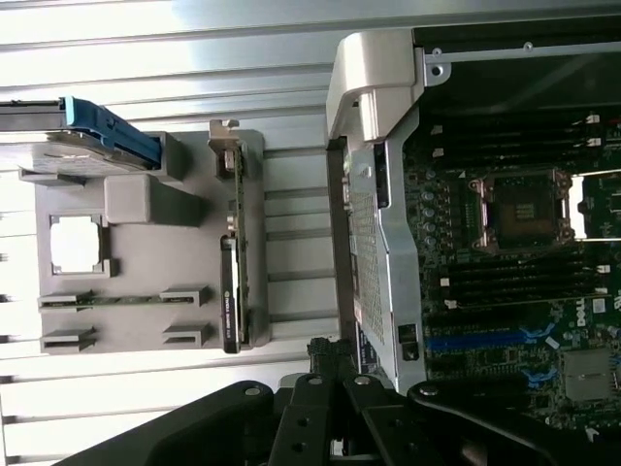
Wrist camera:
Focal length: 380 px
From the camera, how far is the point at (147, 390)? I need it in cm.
37.3
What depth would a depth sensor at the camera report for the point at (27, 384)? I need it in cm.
37.3
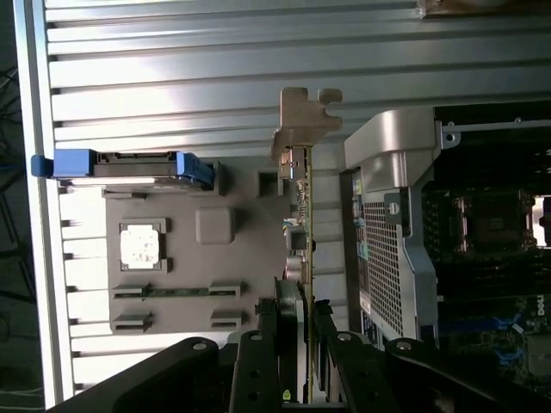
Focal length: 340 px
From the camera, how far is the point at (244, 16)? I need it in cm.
41.4
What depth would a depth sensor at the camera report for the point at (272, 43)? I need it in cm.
41.4
